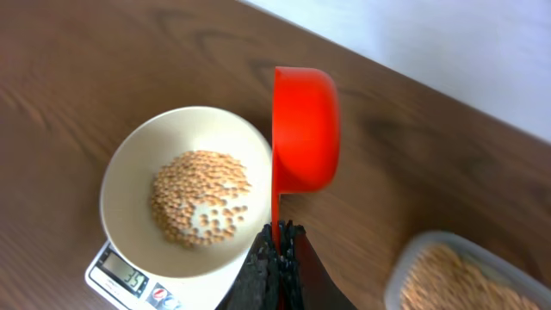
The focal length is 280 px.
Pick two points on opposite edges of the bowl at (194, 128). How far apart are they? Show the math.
Actual size ≈ 16.4 cm
Edge pixels: (185, 108), (185, 277)
Size in pixels = 277 - 108 = 169 px
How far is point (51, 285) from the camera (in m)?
0.328
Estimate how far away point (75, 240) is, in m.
0.346
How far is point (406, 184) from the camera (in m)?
0.369
